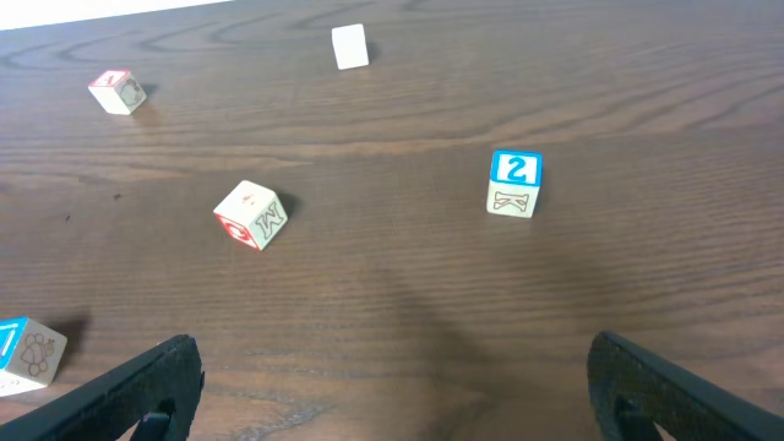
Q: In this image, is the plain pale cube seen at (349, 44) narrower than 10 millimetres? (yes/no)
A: No
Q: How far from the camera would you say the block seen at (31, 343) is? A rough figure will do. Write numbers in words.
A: Two hundred seventeen millimetres
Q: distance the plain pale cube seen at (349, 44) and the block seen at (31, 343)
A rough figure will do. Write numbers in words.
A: Three hundred thirty-three millimetres
